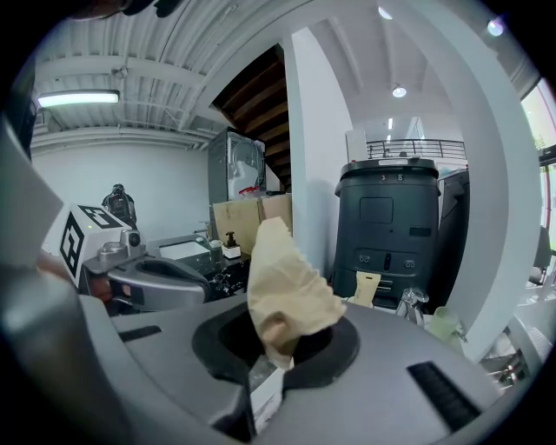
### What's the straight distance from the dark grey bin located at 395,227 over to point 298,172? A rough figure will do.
56 centimeters

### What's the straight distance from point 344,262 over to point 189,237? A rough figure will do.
127 centimeters

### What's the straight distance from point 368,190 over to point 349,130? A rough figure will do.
162 centimeters

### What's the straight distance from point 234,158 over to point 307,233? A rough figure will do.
112 centimeters

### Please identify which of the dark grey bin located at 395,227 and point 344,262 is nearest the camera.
the dark grey bin located at 395,227

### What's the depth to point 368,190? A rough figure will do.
55 centimeters

